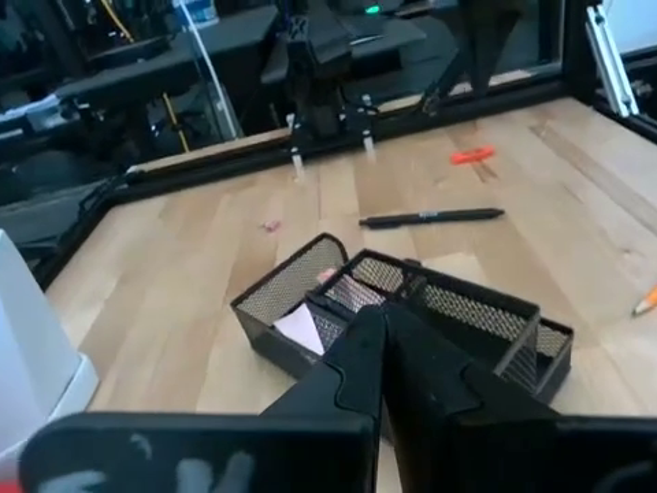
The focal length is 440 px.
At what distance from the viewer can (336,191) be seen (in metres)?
0.565

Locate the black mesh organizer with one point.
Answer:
[474,310]

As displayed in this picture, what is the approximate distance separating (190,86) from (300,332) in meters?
0.779

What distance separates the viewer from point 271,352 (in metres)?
0.326

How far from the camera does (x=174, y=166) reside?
29.77 inches

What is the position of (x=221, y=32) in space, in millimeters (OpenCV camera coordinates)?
(-259, -517, 1075)

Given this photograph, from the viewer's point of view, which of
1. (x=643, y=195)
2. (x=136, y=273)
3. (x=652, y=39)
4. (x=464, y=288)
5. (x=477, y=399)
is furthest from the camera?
(x=652, y=39)

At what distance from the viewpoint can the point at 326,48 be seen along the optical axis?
1.887 ft

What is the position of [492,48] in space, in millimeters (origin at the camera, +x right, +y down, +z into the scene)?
(138, -167, 371)

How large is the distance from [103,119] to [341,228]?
32.02 inches

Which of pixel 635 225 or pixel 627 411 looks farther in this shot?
pixel 635 225

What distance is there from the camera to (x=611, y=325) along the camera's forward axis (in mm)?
295

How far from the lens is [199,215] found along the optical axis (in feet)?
1.988

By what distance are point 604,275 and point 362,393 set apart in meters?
0.340

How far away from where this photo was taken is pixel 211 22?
1.222 meters

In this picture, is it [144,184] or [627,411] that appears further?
[144,184]

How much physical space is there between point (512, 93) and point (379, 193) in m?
0.294

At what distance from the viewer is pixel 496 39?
1.202 feet
